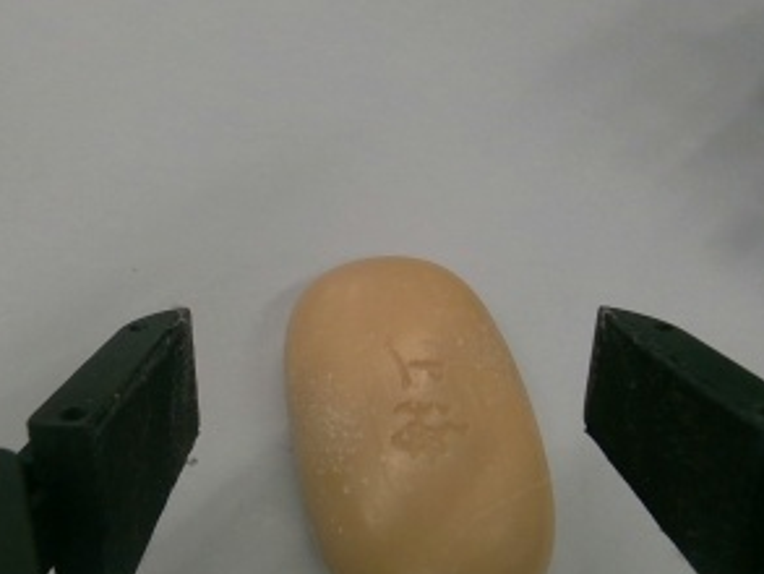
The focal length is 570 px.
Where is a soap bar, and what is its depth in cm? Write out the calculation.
Position in the image: (421, 434)
Edge pixels: (298, 468), (536, 418)
Apparent size = √((536 - 298)² + (468 - 418)²) = 243 px
Real size ≈ 5.7 cm
Distance = focal length × real size / apparent size = 570 × 5.7 / 243 = 13.4 cm
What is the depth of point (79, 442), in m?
0.064
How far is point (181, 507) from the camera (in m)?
0.137
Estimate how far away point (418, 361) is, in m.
0.136
